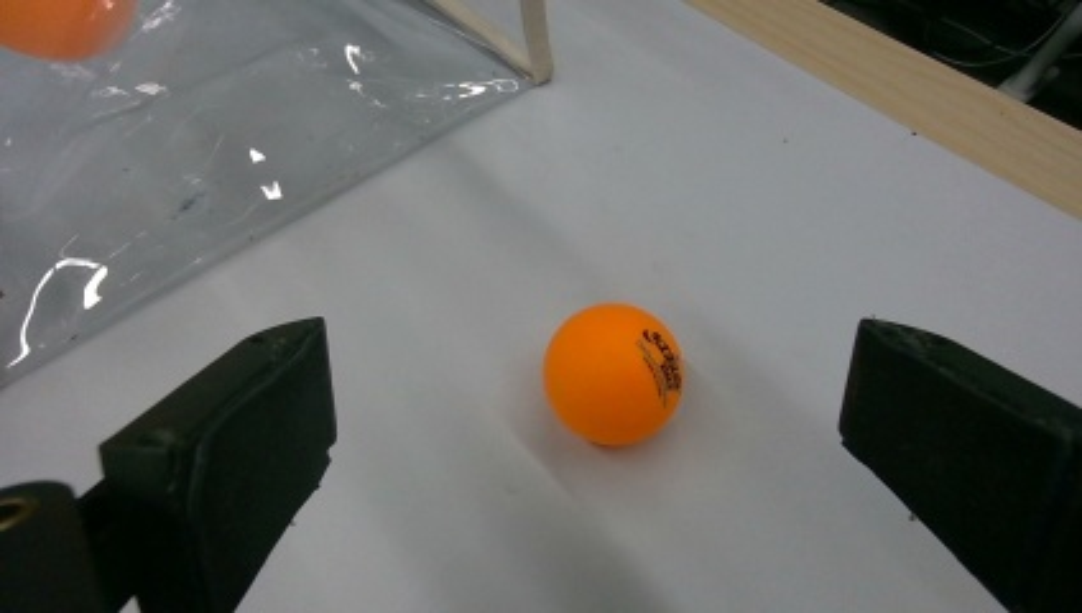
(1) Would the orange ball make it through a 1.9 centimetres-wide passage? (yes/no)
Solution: no
